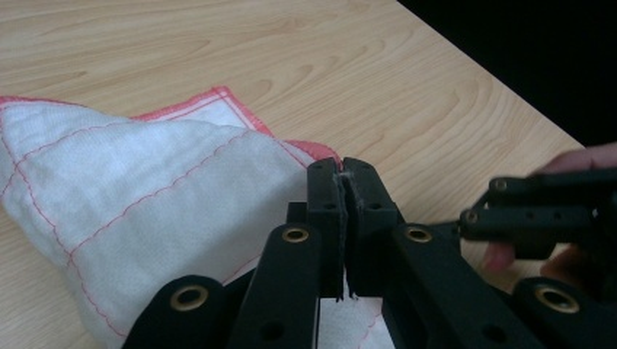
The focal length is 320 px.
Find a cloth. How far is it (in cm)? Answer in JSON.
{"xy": [146, 197], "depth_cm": 15.3}
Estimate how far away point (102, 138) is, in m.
0.16
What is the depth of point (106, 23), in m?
0.25
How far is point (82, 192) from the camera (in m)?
0.14
